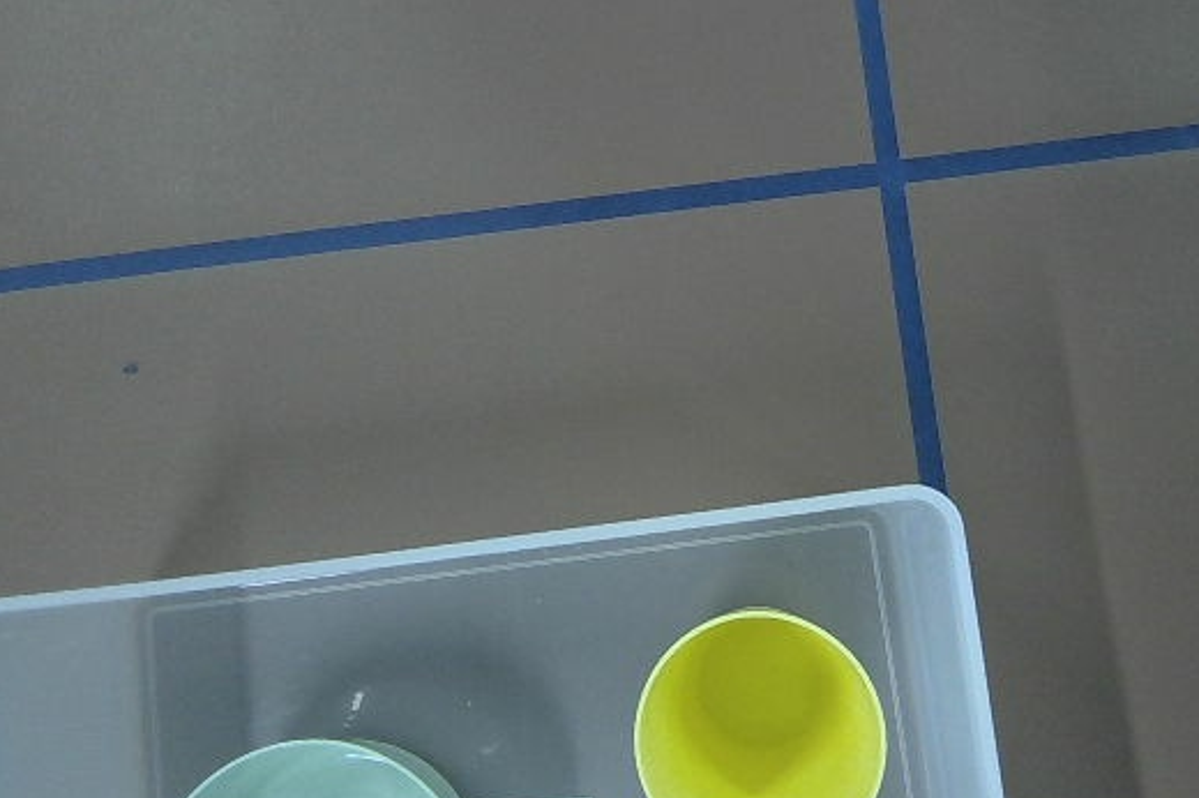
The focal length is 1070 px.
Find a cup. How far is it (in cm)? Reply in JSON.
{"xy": [762, 725], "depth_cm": 40.7}
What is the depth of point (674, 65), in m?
0.446
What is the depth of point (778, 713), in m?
0.407
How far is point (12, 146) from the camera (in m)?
0.456
